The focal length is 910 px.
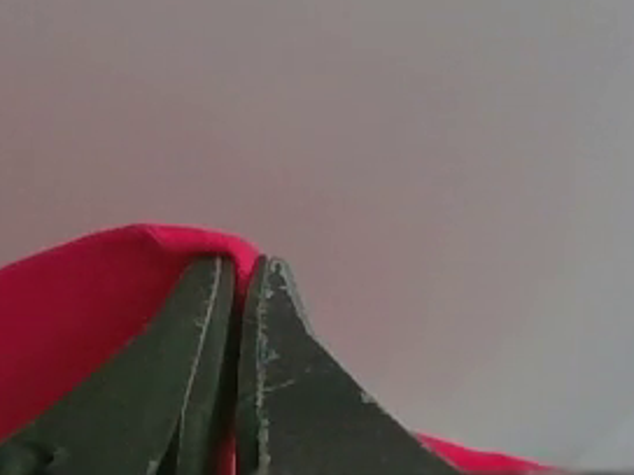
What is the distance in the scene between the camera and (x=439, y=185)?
0.55 meters

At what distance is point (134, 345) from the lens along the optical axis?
103 mm

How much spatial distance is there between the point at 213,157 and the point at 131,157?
1.70 inches

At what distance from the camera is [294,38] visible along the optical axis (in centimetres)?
41.0

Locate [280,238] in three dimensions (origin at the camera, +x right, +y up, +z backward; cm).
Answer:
(-2.1, 0.0, -51.8)

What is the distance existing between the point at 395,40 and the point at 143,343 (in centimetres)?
36.0

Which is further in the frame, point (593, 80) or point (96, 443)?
point (593, 80)

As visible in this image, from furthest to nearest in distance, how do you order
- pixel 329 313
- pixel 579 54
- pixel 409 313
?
1. pixel 409 313
2. pixel 329 313
3. pixel 579 54

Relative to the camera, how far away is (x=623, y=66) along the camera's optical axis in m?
0.55

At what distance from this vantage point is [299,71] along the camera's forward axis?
427 millimetres

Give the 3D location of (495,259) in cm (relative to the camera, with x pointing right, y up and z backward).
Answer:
(12.5, -1.4, -65.1)

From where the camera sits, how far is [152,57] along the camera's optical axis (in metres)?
0.38

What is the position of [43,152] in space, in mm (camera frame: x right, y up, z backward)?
(-120, 37, -393)

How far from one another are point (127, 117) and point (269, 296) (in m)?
0.30

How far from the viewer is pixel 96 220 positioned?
43.9 cm

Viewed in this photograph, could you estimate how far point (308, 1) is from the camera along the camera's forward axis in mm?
397

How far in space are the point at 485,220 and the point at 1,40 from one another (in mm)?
358

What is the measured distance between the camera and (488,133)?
536 millimetres

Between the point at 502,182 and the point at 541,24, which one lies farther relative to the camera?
the point at 502,182

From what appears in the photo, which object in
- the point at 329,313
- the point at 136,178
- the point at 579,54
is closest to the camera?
the point at 136,178

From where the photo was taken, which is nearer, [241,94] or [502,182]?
[241,94]
